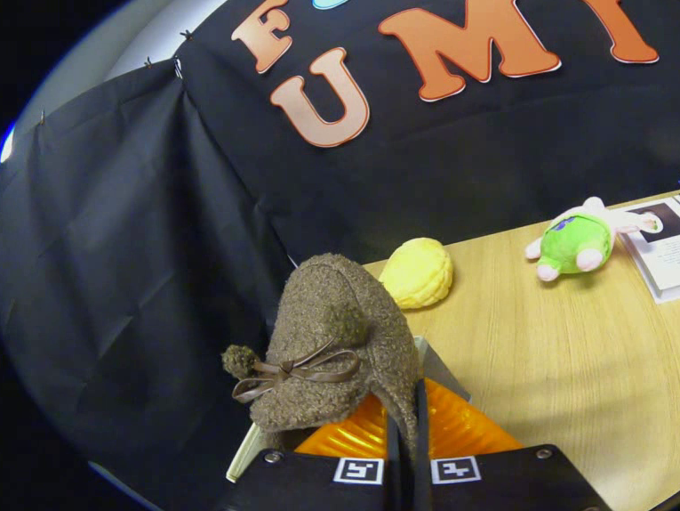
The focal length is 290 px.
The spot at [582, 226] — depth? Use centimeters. 31.7 cm
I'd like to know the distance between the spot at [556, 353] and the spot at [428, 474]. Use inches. 14.6 in
